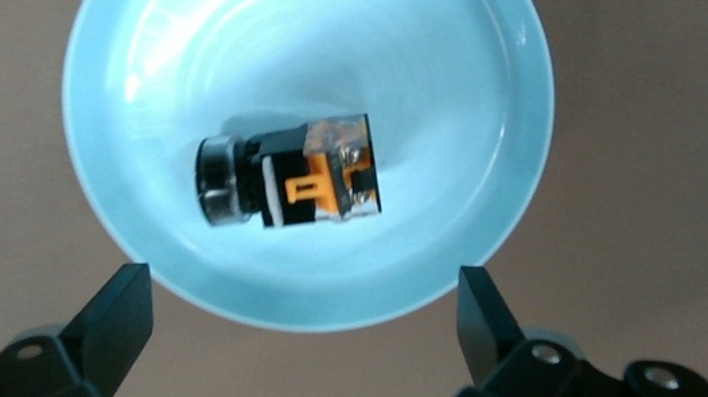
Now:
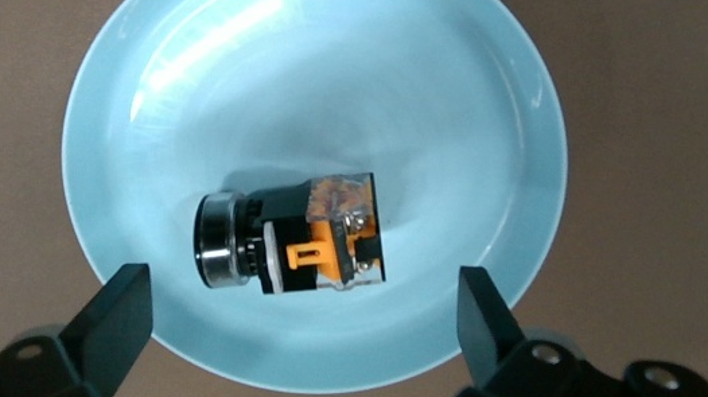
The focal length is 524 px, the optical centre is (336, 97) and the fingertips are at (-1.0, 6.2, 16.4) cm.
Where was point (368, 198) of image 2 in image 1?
[362, 133]
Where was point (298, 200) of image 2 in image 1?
[295, 139]
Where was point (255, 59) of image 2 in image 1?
[251, 5]
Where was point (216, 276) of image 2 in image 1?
[218, 213]
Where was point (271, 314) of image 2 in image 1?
[272, 251]
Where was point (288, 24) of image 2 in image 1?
out of view
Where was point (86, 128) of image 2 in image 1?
[87, 77]
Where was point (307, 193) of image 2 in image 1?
[304, 132]
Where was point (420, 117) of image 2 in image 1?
[413, 60]
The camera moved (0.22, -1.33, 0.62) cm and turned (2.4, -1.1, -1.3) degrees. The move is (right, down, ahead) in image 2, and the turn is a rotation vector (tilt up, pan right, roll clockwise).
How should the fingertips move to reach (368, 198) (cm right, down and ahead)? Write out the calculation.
Match in image 1: (362, 133)
Lens distortion: small
Without the rotation = (362, 133) rotated by (-2.4, 1.1, 1.3) degrees = (371, 156)
Shift in y = 156 - 198 = -42 px
Pixels from centre = 156 - 97 = 59 px
Depth = (focal length * move down - pixels from centre * move ahead) / shift = (524 * (-1.33) - 59 * 0.62) / (-42) = (-696.92 - 36.58) / (-42) = -733.5 / (-42) = 17.5 cm
Right of the camera = (x - centre x) * depth / focal length = (368 - 336) * 17.5 / 524 = 1.1 cm
Down from the camera = (y - centre y) * depth / focal length = (198 - 97) * 17.5 / 524 = 3.4 cm
Offset = (right, down, depth) - fingertips = (1.1, 3.4, 17.5) - (-1.0, 6.2, 16.4) = (2.1, -2.8, 1.1) cm
Between the fingers? no
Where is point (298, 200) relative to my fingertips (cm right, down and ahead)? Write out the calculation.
Match in image 1: (295, 139)
Lens distortion: small
Without the rotation = (295, 139) rotated by (-2.4, 1.1, 1.3) degrees = (304, 160)
Shift in y = 160 - 200 = -40 px
Pixels from centre = 160 - 97 = 63 px
Depth = (focal length * move down - pixels from centre * move ahead) / shift = (524 * (-1.33) - 63 * 0.62) / (-40) = (-696.92 - 39.06) / (-40) = -735.98 / (-40) = 18.4 cm
Right of the camera = (x - centre x) * depth / focal length = (298 - 336) * 18.4 / 524 = -1.3 cm
Down from the camera = (y - centre y) * depth / focal length = (200 - 97) * 18.4 / 524 = 3.6 cm
Offset = (right, down, depth) - fingertips = (-1.3, 3.6, 18.4) - (-1.0, 6.2, 16.4) = (-0.3, -2.6, 2.0) cm
Between the fingers? no
